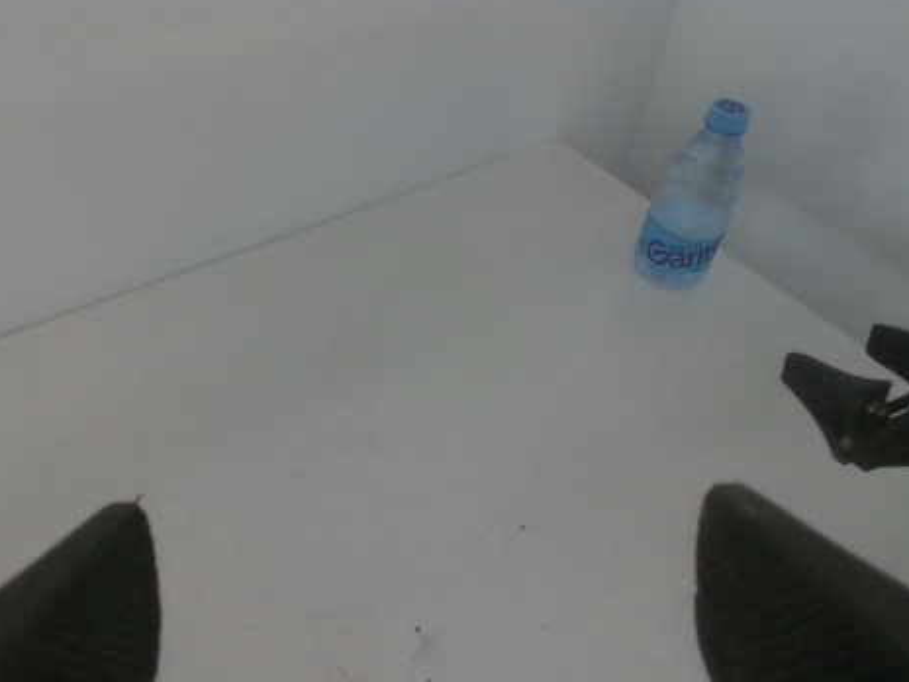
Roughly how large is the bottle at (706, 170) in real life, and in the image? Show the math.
Physical size ≈ 16.6 cm
Endpoints: (659, 285), (736, 101)
Apparent size = √((736 − 659)² + (285 − 101)²) = 199 px
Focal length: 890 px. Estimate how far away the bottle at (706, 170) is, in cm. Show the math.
Distance = focal length × physical size ÷ apparent size = 890 × 16.6 ÷ 199 = 74.2 cm
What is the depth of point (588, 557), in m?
0.570
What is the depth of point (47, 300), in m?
0.681
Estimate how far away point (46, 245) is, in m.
0.647
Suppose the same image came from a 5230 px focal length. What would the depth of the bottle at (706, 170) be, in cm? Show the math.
Distance = focal length × physical size ÷ apparent size = 5230 × 16.6 ÷ 199 = 436.3 cm
